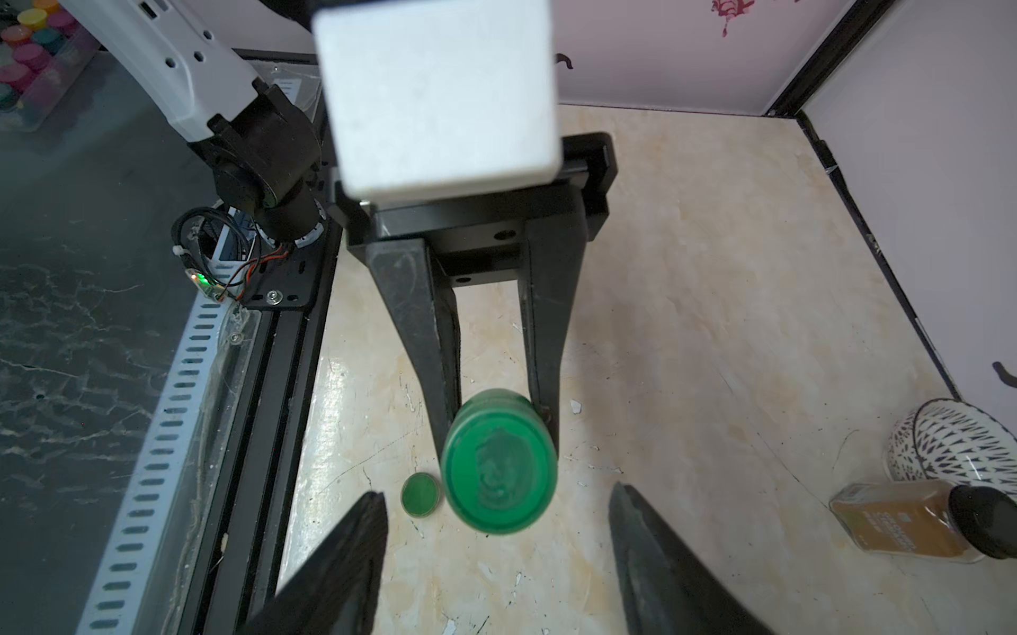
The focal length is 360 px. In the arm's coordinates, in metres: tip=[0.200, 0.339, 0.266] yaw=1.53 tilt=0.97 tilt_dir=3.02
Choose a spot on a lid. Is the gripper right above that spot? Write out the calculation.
Lid: at (499, 472)
Where the gripper would land: (497, 508)
Error right in the image ~ 0.000 m
Error up in the image ~ 0.008 m
Image right, in the arm's axes = (cos(yaw), sin(yaw)) = (cos(1.53), sin(1.53)) = (0.041, 0.999)
Image up, in the arm's axes = (-sin(yaw), cos(yaw)) = (-0.999, 0.041)
Move = error right * image right + error up * image up = 0.000 * (0.041, 0.999) + 0.008 * (-0.999, 0.041) = (-0.008, 0.000) m
Goal = tip + move = (0.200, 0.339) + (-0.008, 0.000) = (0.192, 0.339) m
Length of the move = sqrt((-0.008)**2 + 0.000**2) = 0.008 m
Lined up (within 0.02 m)? 0.008 < 0.02, so yes
